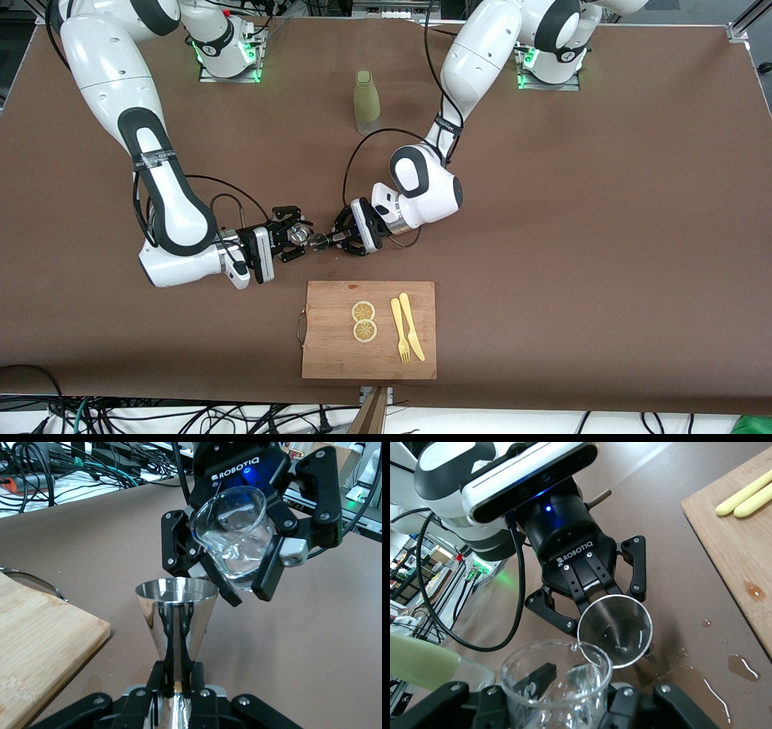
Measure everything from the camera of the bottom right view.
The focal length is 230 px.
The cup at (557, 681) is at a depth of 13.7 cm.
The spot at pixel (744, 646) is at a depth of 21.4 cm.
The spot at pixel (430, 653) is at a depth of 39.3 cm.
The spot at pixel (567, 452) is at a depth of 17.7 cm.
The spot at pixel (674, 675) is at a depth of 24.0 cm.
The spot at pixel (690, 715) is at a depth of 9.0 cm.
